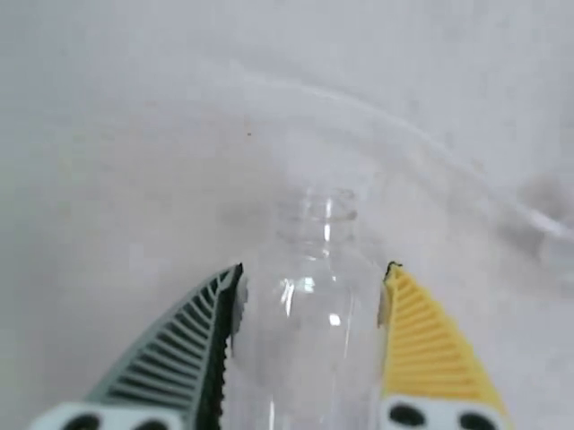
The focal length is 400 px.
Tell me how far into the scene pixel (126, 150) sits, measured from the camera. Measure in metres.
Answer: 0.130 metres
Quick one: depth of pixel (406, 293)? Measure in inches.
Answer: 4.5 inches
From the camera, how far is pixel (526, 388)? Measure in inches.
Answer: 5.8 inches
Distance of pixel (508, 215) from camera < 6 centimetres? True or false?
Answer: false
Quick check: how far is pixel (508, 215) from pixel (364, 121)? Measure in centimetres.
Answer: 5.4 centimetres
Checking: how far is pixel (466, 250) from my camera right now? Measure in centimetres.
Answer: 13.3 centimetres
